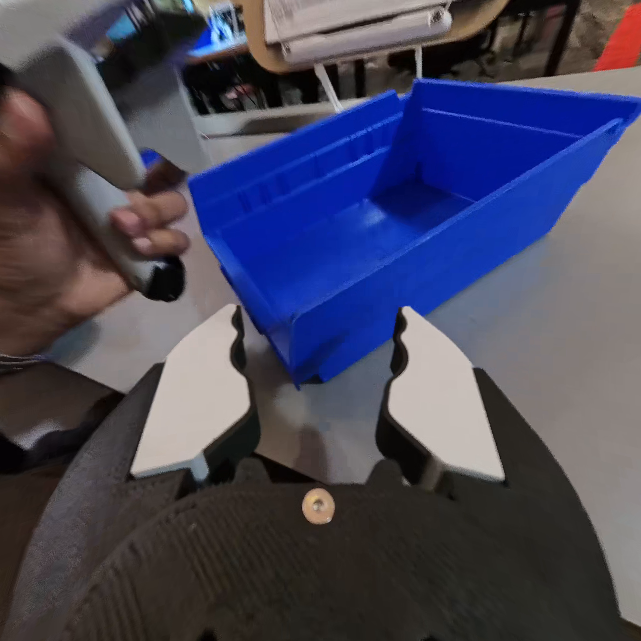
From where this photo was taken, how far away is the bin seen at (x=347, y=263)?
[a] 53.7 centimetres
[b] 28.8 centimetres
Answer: [b]
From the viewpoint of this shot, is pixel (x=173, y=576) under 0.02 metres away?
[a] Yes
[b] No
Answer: [b]
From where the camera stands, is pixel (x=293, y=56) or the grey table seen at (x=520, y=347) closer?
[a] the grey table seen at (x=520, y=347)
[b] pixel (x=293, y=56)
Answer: [a]
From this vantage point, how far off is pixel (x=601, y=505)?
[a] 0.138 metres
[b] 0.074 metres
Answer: [a]
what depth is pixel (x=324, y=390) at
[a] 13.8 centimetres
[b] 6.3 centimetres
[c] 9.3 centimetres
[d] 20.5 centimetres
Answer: [d]
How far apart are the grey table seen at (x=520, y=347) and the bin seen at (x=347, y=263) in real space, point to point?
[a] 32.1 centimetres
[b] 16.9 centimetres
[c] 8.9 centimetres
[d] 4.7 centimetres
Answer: [b]
